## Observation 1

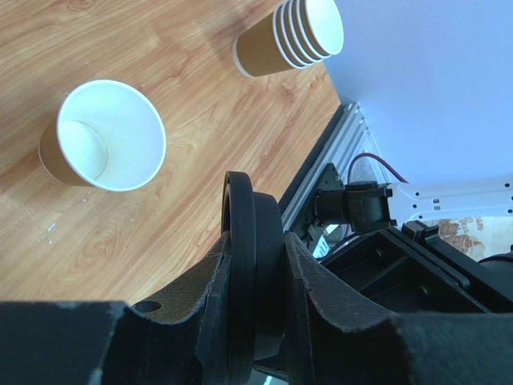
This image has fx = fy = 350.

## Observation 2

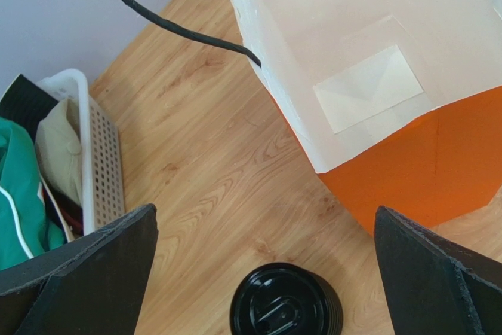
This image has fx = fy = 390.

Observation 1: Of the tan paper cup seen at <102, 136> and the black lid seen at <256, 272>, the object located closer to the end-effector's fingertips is the black lid.
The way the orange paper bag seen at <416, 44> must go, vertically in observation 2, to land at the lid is down.
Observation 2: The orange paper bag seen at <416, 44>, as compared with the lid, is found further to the right in the image.
